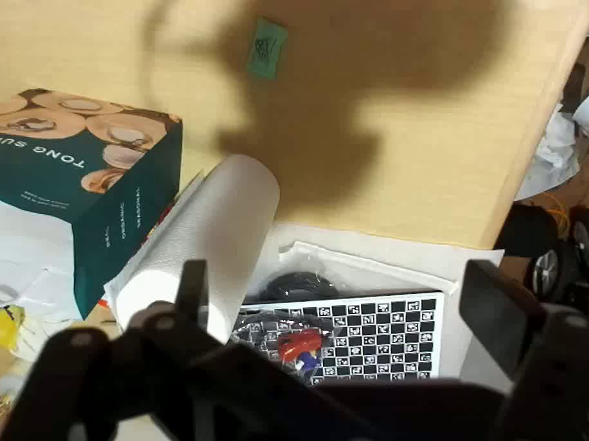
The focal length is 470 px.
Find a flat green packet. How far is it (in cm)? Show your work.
Position in the image: (266, 49)
Endpoints: (251, 44), (281, 54)
Apparent size = √((281 - 251)² + (54 - 44)²) = 32 px
True size ≈ 3.7 cm
Depth = focal length × true size / apparent size = 470 × 3.7 / 32 = 54.3 cm
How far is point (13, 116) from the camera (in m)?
0.511
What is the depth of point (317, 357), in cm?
67.9
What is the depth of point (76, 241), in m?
0.371
